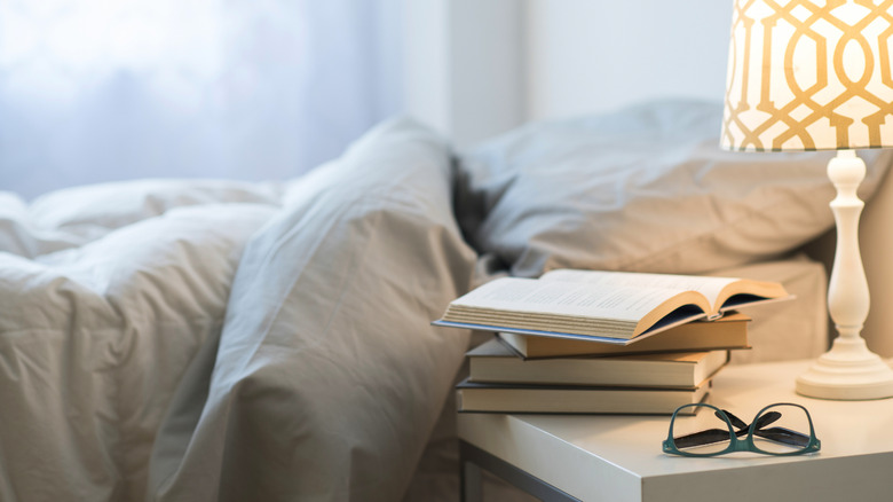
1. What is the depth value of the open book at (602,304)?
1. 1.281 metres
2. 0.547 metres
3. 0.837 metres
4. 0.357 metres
1.
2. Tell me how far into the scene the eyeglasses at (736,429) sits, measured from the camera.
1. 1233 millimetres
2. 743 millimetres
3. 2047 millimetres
1.
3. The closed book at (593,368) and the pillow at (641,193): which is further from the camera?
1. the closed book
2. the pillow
2.
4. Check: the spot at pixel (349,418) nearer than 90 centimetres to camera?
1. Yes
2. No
2.
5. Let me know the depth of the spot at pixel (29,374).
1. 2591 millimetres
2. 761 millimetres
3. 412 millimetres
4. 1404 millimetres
4.
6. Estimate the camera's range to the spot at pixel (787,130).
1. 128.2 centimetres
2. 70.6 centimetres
1.
